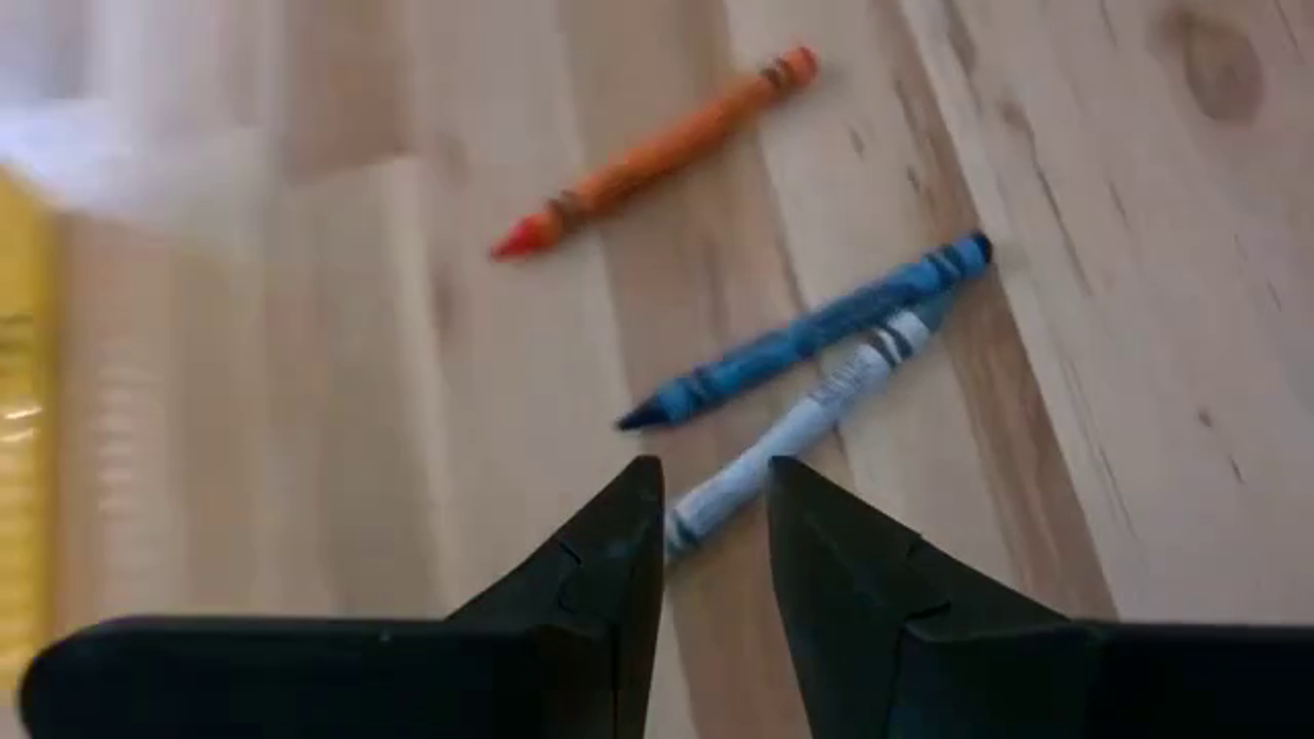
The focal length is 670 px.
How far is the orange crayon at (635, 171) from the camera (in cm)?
16.8
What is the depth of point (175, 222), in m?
0.175
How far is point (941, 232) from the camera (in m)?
0.153
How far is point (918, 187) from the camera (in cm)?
15.6
